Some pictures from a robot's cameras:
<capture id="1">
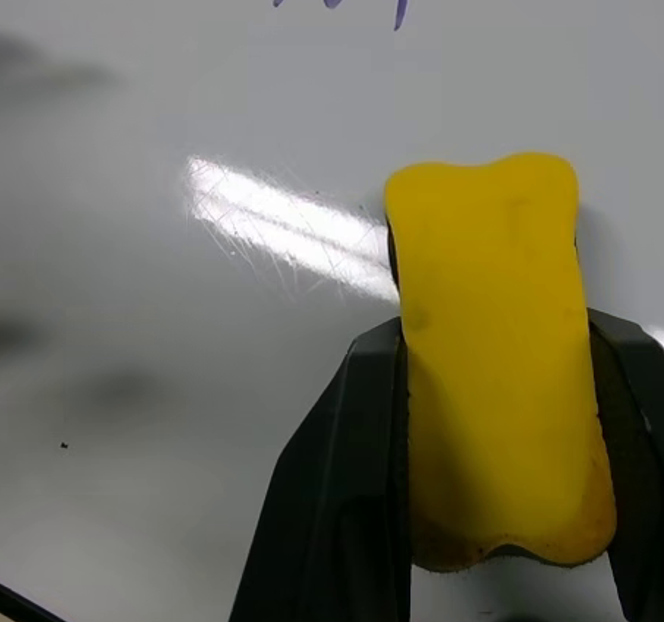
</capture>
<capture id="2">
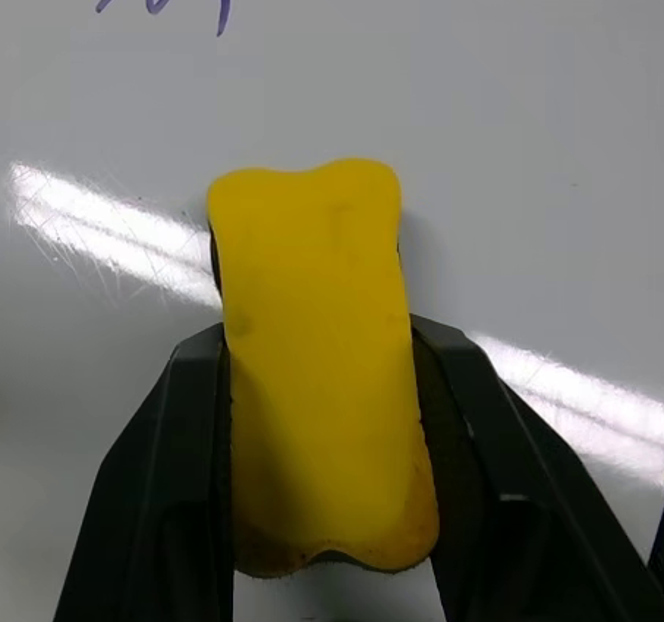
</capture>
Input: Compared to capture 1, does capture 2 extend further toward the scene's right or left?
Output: Right
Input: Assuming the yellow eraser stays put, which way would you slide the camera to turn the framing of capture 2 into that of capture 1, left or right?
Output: Left
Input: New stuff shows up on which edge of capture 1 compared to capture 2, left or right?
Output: Left
